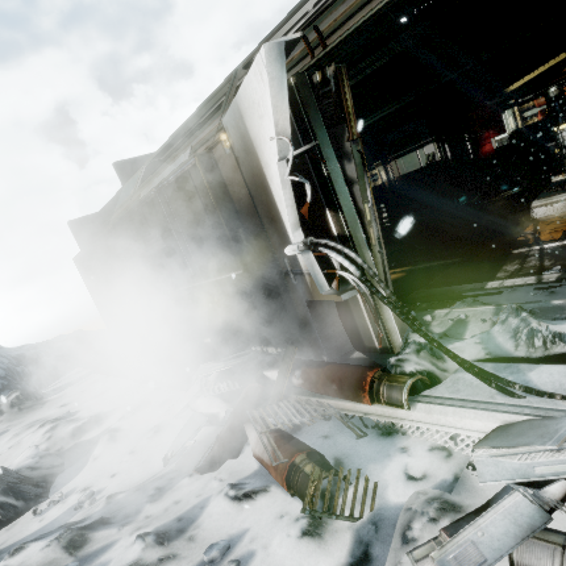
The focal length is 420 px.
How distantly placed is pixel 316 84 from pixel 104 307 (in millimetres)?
8418

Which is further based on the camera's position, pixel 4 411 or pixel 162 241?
pixel 4 411

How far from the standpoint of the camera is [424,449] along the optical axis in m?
2.89

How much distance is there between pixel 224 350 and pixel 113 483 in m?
2.53

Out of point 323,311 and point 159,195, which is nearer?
point 323,311

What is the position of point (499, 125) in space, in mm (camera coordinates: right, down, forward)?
(5859, -4230, 11950)

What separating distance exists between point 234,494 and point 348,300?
7.10 ft

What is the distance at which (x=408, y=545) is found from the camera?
2273mm

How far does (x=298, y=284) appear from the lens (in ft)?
13.7

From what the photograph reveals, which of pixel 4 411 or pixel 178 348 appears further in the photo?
pixel 4 411

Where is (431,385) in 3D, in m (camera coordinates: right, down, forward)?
(1.14, 0.80, 3.25)

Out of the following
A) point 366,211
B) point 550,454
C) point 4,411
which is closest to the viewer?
point 550,454

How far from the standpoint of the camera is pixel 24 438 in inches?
279

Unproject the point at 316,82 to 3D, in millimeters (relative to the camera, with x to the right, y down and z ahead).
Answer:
(287, -1754, 3850)

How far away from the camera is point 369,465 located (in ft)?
9.73

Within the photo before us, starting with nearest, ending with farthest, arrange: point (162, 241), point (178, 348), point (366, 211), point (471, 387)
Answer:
point (471, 387), point (366, 211), point (162, 241), point (178, 348)

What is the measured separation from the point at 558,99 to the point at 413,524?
8696 mm

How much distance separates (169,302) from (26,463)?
3.22 meters

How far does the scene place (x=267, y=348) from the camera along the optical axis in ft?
17.2

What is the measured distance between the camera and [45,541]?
2979 mm

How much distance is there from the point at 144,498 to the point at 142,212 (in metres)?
4.45

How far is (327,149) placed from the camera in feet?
12.7

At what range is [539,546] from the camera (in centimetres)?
175
